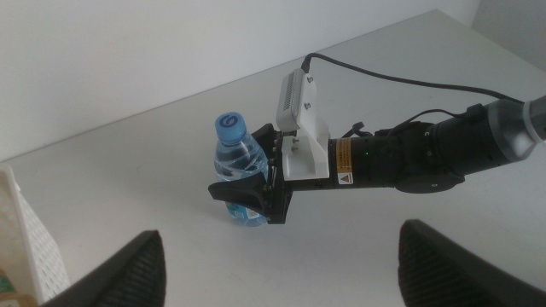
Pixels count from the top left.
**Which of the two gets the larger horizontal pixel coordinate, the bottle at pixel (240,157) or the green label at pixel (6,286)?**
The bottle

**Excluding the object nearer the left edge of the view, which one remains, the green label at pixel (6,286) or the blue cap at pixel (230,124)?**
The blue cap

